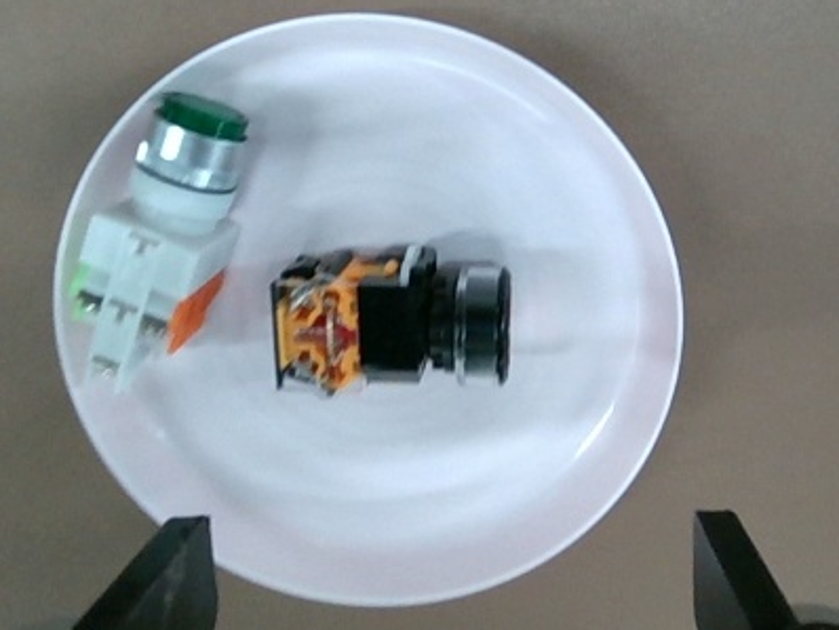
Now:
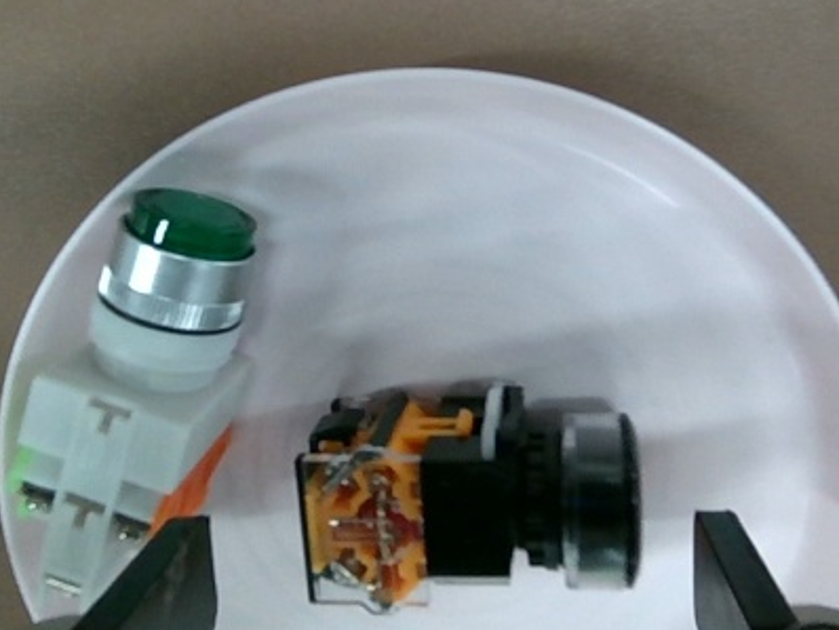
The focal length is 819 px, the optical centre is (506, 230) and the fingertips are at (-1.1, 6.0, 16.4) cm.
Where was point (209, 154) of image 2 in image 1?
[216, 70]
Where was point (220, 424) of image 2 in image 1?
[217, 265]
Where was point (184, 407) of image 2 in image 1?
[195, 242]
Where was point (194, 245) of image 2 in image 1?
[206, 129]
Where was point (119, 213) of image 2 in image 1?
[152, 107]
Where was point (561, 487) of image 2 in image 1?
[455, 312]
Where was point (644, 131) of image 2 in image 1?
[530, 70]
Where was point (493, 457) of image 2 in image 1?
[407, 284]
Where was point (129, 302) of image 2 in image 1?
[159, 166]
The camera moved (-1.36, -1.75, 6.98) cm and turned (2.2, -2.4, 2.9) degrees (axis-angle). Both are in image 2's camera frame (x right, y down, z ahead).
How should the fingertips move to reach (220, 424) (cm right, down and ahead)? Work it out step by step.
In image 1: (217, 265)
Lens distortion: small
Without the rotation = (217, 265) rotated by (-2.2, 2.4, -2.9) degrees = (257, 309)
Parallax in y = 309 - 424 = -115 px
Pixels from centre = 309 - 230 = 79 px
Depth = (focal length · move down - pixels from centre · move ahead) / parallax = (819 · (-1.75) - 79 · 6.98) / (-115) = (-1433.25 - 551.42) / (-115) = -1984.67 / (-115) = 17.3 cm
Right of the camera = (x - centre x) · depth / focal length = (220 - 506) · 17.3 / 819 = -6.0 cm
Down from the camera = (y - centre y) · depth / focal length = (424 - 230) · 17.3 / 819 = 4.1 cm
Offset = (right, down, depth) - fingertips = (-6.0, 4.1, 17.3) - (-1.1, 6.0, 16.4) = (-4.9, -1.9, 0.9) cm
If I closed now, would that point be between the fingertips? no
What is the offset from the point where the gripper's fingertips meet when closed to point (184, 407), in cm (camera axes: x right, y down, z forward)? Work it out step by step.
In image 1: (195, 242)
Lens distortion: small
Without the rotation = (195, 242) rotated by (-2.2, 2.4, -2.9) degrees = (235, 288)
Parallax in y = 288 - 407 = -119 px
Pixels from centre = 288 - 230 = 58 px
Depth = (focal length · move down - pixels from centre · move ahead) / parallax = (819 · (-1.75) - 58 · 6.98) / (-119) = (-1433.25 - 404.84) / (-119) = -1838.09 / (-119) = 15.4 cm
Right of the camera = (x - centre x) · depth / focal length = (184 - 506) · 15.4 / 819 = -6.1 cm
Down from the camera = (y - centre y) · depth / focal length = (407 - 230) · 15.4 / 819 = 3.3 cm
Offset = (right, down, depth) - fingertips = (-6.1, 3.3, 15.4) - (-1.1, 6.0, 16.4) = (-5.0, -2.7, -1.0) cm
If I closed now, would that point be between the fingertips? no
